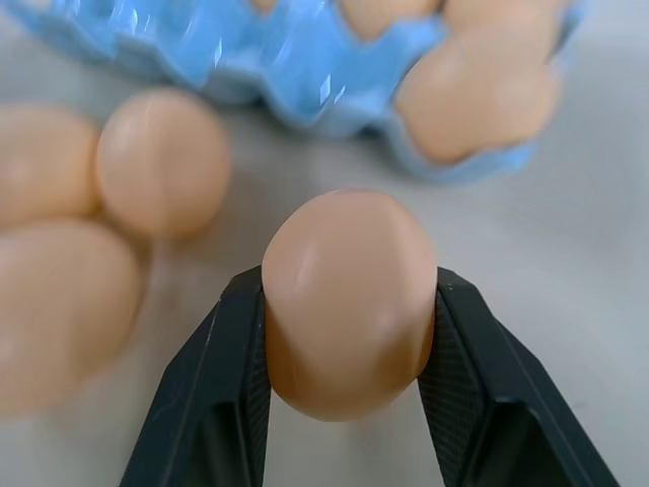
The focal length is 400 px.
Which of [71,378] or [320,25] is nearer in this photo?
[71,378]

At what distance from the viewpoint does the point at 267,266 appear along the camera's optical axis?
79 mm

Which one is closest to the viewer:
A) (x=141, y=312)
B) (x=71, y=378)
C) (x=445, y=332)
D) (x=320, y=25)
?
(x=445, y=332)

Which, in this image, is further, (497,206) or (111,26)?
(111,26)

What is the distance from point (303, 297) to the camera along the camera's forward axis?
71 mm

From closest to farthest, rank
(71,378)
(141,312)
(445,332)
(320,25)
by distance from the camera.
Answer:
(445,332) < (71,378) < (141,312) < (320,25)

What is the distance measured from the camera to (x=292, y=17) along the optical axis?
15.0 centimetres

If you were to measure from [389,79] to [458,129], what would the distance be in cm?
3.8

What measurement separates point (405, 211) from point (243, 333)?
4.1 cm

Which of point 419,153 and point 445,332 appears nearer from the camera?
point 445,332

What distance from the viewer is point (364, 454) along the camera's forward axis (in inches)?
3.39

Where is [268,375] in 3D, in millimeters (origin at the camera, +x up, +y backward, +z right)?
(-26, -77, -10)

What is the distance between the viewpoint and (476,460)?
0.062 metres

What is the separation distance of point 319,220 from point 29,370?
0.237 feet

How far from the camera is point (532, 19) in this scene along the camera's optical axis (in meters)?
0.140

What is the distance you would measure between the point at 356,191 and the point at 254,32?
0.115 m

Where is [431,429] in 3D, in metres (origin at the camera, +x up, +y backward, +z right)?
(-0.036, -0.077, 0.022)

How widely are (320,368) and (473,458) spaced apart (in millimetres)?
28

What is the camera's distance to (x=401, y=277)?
2.83 inches

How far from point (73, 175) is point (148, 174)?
26 millimetres

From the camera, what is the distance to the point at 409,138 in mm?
126

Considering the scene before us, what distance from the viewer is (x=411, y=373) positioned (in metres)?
0.074

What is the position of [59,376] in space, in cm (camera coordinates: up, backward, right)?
(-3.1, -9.0, -5.9)
